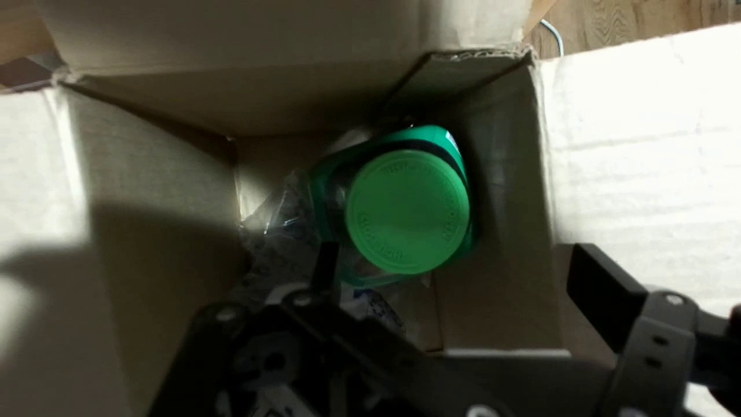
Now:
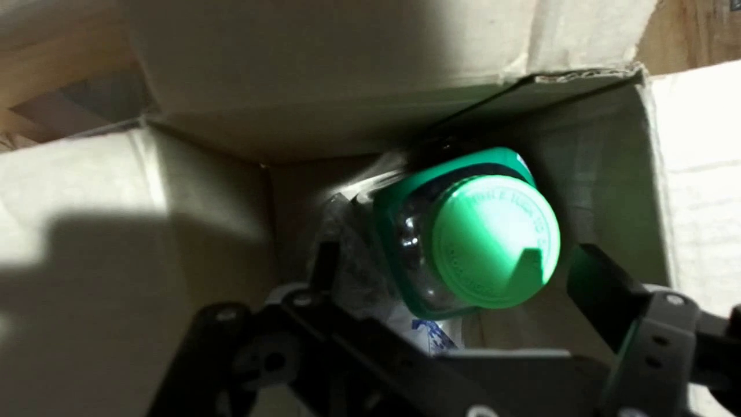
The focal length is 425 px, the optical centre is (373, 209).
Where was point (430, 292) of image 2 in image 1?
[354, 259]
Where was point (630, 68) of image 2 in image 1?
[520, 49]
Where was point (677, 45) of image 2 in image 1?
hidden
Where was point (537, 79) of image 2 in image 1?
[432, 57]
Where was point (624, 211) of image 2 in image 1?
[523, 186]
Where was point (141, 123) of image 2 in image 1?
[53, 83]
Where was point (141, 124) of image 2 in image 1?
[53, 84]
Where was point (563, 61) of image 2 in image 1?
[453, 40]
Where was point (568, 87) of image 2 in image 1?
[472, 67]
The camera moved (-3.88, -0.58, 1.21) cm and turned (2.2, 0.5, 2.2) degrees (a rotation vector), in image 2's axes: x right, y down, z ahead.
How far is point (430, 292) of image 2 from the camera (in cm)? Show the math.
Same point in image 1: (354, 259)
Lens distortion: small
With the camera's turn undone = (354, 259) rotated by (-2.2, -0.5, -2.2) degrees = (352, 276)
Parallax in x = 352 − 430 = -78 px
Pixels from centre = 352 − 373 = -21 px
Depth = (focal length × move right − pixels from centre × move ahead) ÷ parallax = (425 × (-3.88) − (-21) × 1.21) ÷ (-78) = (-1649 − (-25.41)) ÷ (-78) = -1623.59 ÷ (-78) = 20.8 cm
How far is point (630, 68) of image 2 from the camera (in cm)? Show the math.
Same point in image 1: (520, 49)
Lens distortion: small
With the camera's turn undone = (520, 49) rotated by (-2.2, -0.5, -2.2) degrees = (508, 62)
Parallax in x = 508 − 630 = -122 px
Pixels from centre = 508 − 373 = 135 px
Depth = (focal length × move right − pixels from centre × move ahead) ÷ parallax = (425 × (-3.88) − 135 × 1.21) ÷ (-122) = (-1649 − 163.35) ÷ (-122) = -1812.35 ÷ (-122) = 14.9 cm
